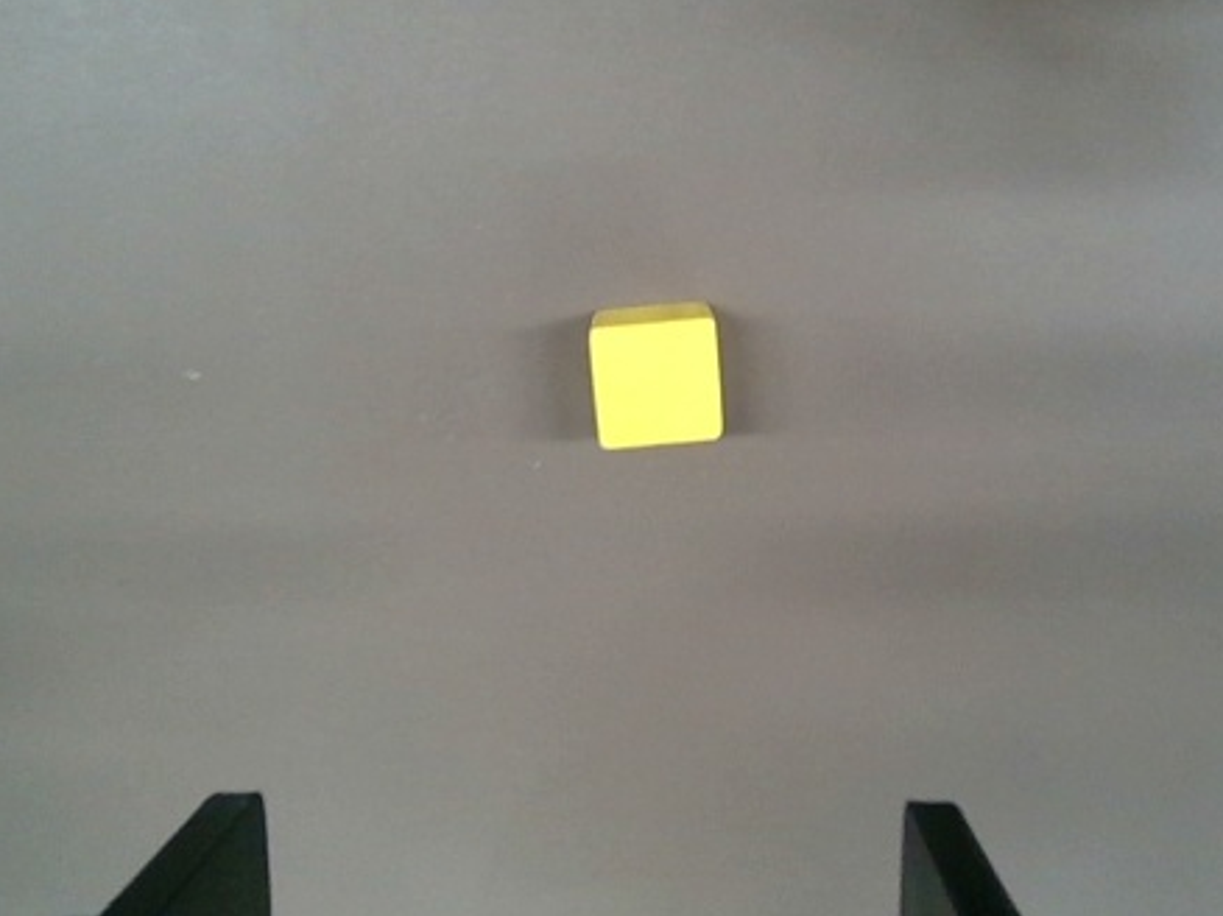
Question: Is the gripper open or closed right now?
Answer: The gripper is open, with its fingers spread wide apart.

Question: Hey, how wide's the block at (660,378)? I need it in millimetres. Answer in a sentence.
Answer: I'd say 55 millimetres.

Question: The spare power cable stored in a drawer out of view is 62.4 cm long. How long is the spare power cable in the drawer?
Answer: The spare power cable is 62.4 cm long.

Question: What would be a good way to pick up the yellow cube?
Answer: Grip it by two opposite sides

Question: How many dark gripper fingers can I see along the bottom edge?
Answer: Two

